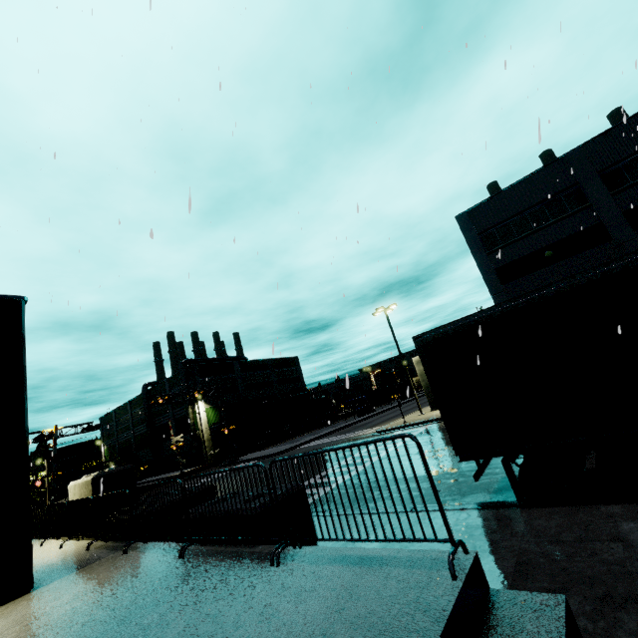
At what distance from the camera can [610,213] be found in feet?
69.6

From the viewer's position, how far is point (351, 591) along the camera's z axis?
2506mm

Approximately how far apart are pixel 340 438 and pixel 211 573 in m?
28.8

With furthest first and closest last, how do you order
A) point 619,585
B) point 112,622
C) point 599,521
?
point 599,521 → point 619,585 → point 112,622

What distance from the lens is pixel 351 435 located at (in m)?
30.6

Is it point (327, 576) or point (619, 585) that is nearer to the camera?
point (327, 576)

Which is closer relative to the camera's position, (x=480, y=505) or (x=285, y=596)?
(x=285, y=596)

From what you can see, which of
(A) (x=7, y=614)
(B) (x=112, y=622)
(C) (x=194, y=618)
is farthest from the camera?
(A) (x=7, y=614)

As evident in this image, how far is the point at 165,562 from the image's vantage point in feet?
14.7

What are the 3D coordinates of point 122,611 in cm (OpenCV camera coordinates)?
(-207, 307, 335)

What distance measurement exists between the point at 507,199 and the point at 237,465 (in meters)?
35.8

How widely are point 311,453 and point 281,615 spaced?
4.12ft

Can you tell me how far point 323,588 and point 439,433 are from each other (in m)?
17.3

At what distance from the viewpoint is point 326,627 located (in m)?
2.18

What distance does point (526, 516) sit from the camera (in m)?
5.72

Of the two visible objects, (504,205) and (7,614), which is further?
(504,205)

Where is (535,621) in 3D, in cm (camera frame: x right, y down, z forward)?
(140, 196, 206)

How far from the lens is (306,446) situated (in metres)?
32.9

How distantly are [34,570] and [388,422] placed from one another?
29.7m

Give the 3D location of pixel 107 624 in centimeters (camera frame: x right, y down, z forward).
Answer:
(-210, 303, 316)

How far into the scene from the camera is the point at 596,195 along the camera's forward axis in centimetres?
2167

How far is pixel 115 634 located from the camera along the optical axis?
9.59 ft

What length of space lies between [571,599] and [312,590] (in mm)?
3225
